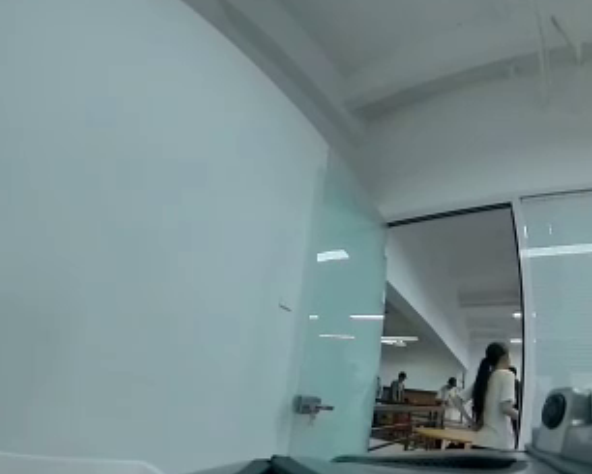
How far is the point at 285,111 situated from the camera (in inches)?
60.39

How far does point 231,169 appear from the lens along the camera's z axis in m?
1.149

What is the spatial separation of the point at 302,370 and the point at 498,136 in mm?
2143

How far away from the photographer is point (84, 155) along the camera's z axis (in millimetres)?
712

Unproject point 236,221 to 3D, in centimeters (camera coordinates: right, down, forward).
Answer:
(-22.4, -6.3, 112.0)

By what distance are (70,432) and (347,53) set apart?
2802mm

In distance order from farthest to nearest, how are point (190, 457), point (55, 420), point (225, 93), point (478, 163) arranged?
point (478, 163) > point (225, 93) > point (190, 457) > point (55, 420)

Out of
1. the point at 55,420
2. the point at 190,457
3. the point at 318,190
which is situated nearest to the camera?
the point at 55,420

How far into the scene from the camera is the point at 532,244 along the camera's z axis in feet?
5.098

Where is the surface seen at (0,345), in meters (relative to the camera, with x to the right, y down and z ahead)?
(-0.669, 0.202, 0.443)

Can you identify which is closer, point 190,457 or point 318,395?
point 190,457

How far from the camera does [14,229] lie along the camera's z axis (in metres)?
0.535

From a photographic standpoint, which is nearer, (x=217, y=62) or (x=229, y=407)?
(x=229, y=407)

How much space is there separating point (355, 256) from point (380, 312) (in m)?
0.481

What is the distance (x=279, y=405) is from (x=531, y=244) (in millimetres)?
1721

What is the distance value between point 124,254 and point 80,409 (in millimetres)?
441

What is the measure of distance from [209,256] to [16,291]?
597mm

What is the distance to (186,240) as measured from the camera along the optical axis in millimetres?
926

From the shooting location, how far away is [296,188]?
4.854 ft

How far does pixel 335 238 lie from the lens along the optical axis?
5.210ft

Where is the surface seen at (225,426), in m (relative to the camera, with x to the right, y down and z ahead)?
(-0.250, 0.668, 0.871)

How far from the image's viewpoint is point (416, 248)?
2.746 m

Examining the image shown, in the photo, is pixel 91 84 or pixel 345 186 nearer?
pixel 91 84
